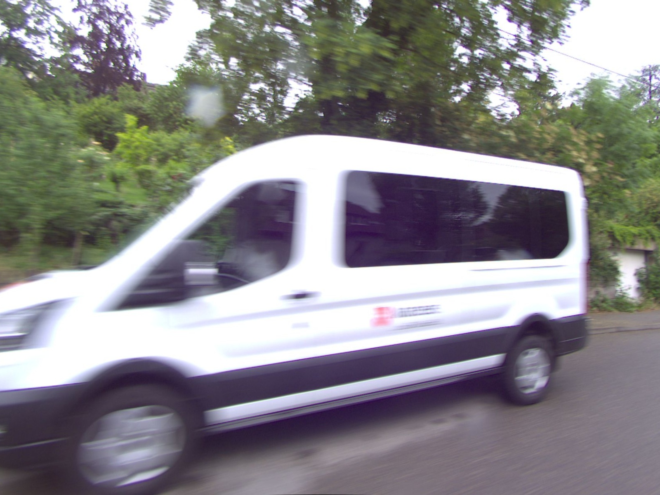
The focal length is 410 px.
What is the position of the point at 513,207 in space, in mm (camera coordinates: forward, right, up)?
(4087, 1831, 380)

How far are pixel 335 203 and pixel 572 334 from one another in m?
3.25

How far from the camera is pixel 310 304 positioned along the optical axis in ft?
9.78

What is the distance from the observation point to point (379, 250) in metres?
3.27

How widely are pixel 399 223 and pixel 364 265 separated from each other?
1.67ft

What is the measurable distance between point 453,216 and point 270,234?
1738 mm

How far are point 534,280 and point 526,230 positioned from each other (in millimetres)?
508

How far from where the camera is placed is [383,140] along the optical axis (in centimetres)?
339

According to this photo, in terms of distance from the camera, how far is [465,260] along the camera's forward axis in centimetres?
372

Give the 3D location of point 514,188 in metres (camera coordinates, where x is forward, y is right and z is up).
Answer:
(4.19, 1.88, 0.58)

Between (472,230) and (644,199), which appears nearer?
(472,230)

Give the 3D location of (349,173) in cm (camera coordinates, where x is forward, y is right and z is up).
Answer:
(316, 15, 55)

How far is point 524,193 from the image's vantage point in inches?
165

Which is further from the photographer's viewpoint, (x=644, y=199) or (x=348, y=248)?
(x=644, y=199)

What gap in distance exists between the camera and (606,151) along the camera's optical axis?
10.5 meters

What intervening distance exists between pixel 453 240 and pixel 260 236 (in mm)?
1733

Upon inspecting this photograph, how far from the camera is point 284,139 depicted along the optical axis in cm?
300

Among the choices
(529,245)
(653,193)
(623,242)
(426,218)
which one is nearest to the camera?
(426,218)

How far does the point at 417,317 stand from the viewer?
11.3 feet

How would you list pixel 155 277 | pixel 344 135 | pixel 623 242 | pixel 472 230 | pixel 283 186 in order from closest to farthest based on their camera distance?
pixel 155 277, pixel 283 186, pixel 344 135, pixel 472 230, pixel 623 242

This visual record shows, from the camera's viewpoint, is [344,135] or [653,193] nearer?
[344,135]

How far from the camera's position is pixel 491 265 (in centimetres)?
391

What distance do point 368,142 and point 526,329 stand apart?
113 inches
